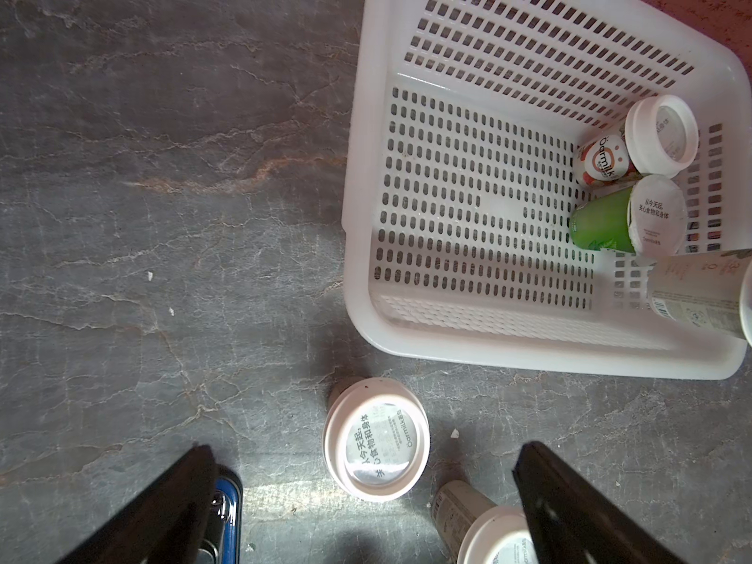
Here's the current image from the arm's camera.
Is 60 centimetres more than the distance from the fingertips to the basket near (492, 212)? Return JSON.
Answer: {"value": true}
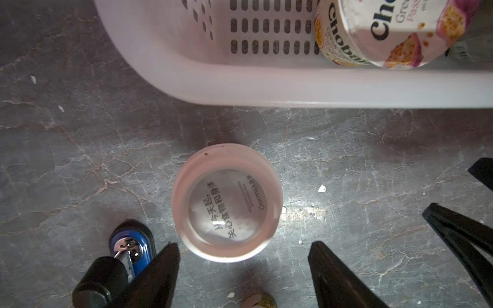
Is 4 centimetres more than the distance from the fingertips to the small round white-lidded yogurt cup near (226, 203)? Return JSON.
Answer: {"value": true}
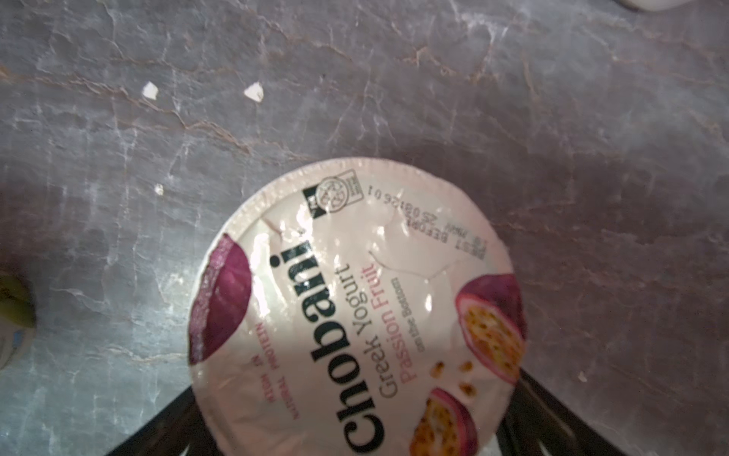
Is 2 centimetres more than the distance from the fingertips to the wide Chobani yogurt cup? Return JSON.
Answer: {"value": false}
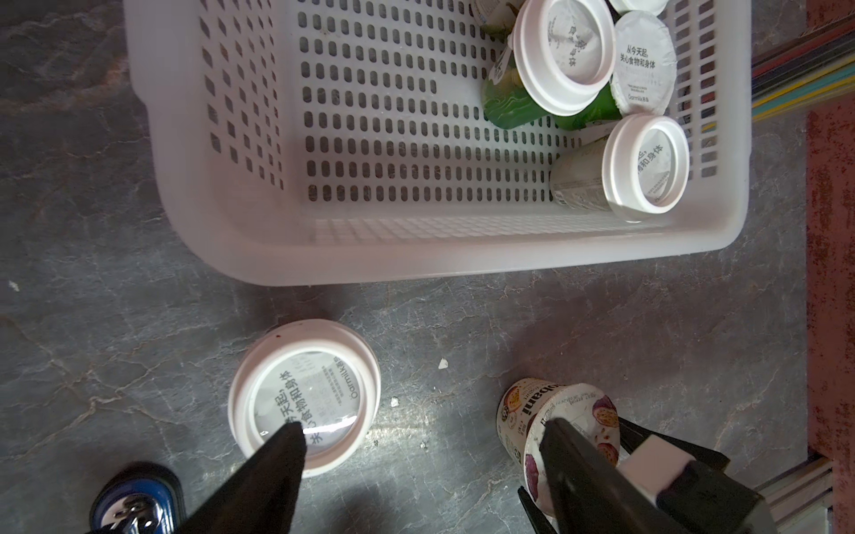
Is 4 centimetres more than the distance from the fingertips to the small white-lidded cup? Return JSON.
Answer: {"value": false}
